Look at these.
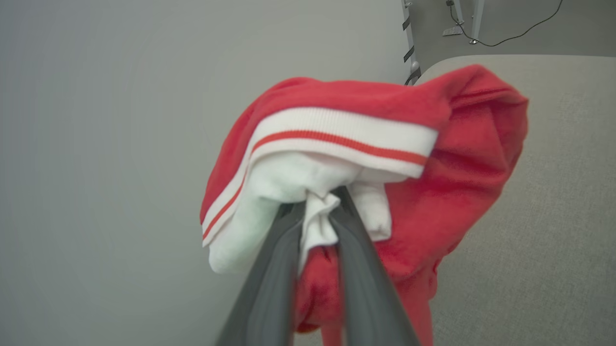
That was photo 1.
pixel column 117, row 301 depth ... 0.43 m
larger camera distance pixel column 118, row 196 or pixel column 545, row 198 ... pixel column 118, row 196
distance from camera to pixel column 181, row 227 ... 0.45 m
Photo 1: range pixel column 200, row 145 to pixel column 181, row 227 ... 0.17 m
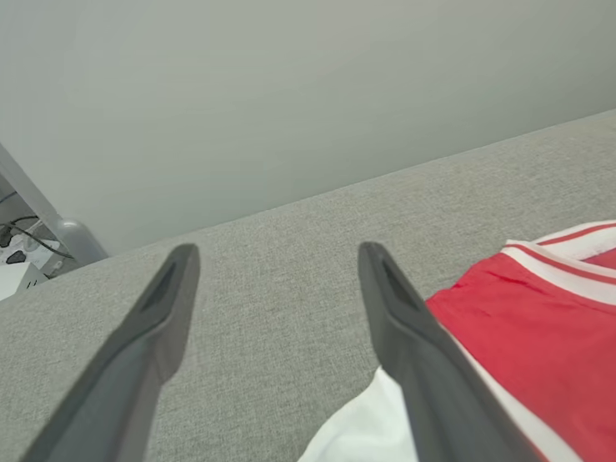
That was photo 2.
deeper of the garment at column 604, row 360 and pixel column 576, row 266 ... pixel column 576, row 266
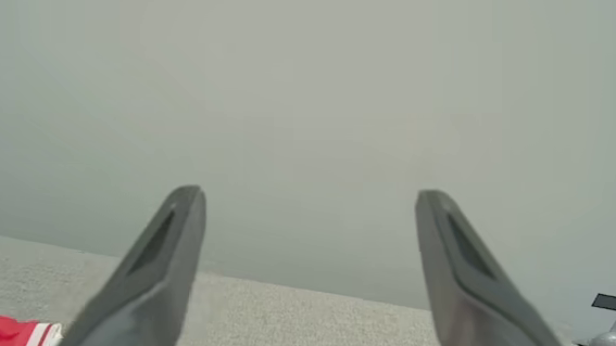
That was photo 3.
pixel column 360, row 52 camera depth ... 0.50 m
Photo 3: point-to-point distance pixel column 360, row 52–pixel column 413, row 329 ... 0.25 m
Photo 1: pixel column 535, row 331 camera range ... 0.24 m
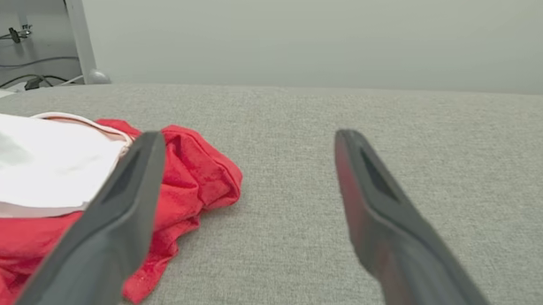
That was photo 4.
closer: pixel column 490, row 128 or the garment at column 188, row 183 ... the garment at column 188, row 183
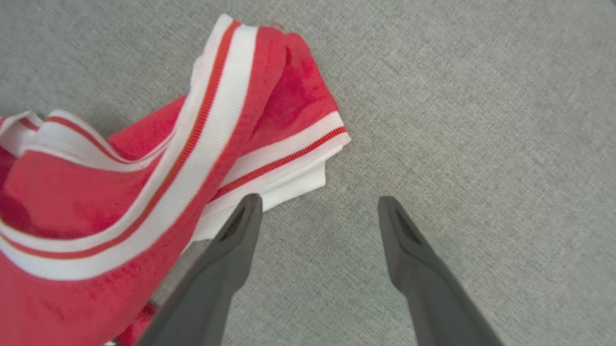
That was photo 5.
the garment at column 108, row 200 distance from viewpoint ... 0.11 m
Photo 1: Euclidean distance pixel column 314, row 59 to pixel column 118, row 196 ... 0.42 m
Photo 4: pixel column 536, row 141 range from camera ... 0.39 m
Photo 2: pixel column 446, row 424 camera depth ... 0.06 m
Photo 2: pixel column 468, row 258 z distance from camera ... 0.26 m
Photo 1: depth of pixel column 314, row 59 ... 0.47 m
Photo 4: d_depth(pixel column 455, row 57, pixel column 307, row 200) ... 0.35 m
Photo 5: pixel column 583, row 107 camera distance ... 0.15 m
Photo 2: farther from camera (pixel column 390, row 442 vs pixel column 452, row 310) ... pixel column 452, row 310
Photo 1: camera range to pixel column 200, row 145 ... 0.40 m
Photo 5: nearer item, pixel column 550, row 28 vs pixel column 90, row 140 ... pixel column 90, row 140
